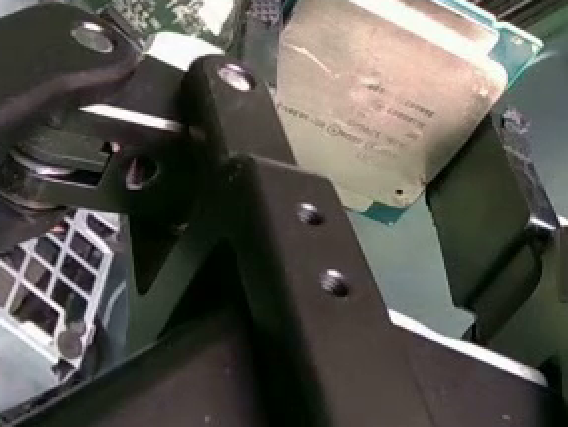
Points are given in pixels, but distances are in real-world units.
Going straight from the point at (325, 352) to the point at (485, 22) covers 9.2 centimeters.
Going straight from the point at (483, 152) to the point at (210, 194) covers 6.8 centimeters.
Going straight from the point at (150, 140) to the point at (46, 366) covers 20.1 centimeters.
The point at (435, 392) lies at roughly 8.6 centimeters from the camera.
Looking through the camera, the point at (46, 366) is about 28.8 centimeters away.
Checking the point at (483, 152) against the point at (325, 352), the farther from the camera turns out to be the point at (483, 152).
Checking the point at (210, 194) against the point at (485, 22), the one with less depth is the point at (210, 194).
The point at (150, 140) appears at a camera distance of 10.8 centimeters.
